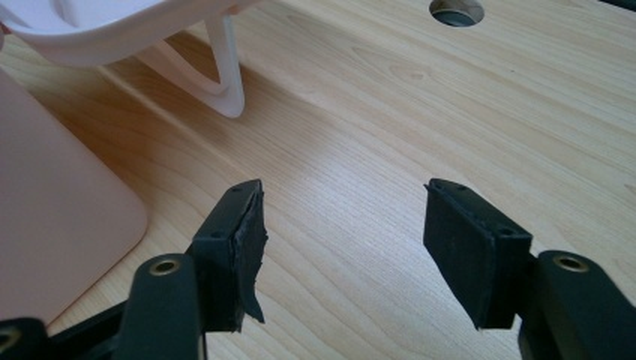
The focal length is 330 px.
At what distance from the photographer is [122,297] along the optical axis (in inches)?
7.27

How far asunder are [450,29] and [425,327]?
0.25m

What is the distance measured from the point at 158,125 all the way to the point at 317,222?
14.6 centimetres

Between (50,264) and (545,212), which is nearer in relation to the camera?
(50,264)

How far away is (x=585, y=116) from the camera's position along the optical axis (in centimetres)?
23.4

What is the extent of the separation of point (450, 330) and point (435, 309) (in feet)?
0.04

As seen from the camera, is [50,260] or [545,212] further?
[545,212]

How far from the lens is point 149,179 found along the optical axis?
224 millimetres

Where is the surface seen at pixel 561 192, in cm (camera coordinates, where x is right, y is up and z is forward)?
(15.5, -0.8, 20.5)

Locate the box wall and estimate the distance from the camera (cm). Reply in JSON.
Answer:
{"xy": [51, 218], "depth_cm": 14.5}

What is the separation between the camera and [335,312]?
17.6 centimetres

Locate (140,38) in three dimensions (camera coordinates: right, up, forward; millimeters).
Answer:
(-82, 66, 150)

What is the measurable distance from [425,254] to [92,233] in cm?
18.1

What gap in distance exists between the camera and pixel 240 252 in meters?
0.07

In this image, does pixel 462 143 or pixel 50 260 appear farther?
pixel 462 143

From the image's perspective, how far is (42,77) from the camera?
0.28 meters

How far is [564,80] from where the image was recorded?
251mm

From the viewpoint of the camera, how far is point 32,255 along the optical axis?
147mm
